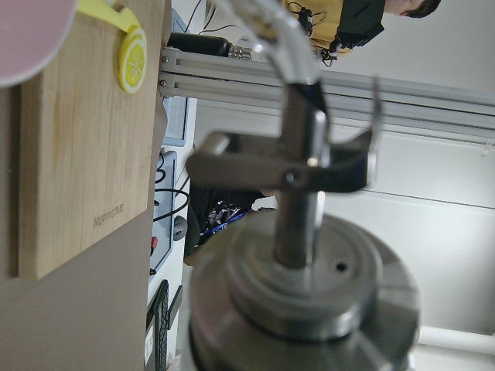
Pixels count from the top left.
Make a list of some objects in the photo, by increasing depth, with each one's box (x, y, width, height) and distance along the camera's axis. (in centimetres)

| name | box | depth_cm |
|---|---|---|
| wooden cutting board | [19, 0, 145, 278] | 32.3 |
| yellow lemon slice utensil | [77, 0, 70, 94] | 37.0 |
| black bottle | [167, 32, 84, 28] | 60.6 |
| computer mouse | [173, 216, 15, 25] | 115.7 |

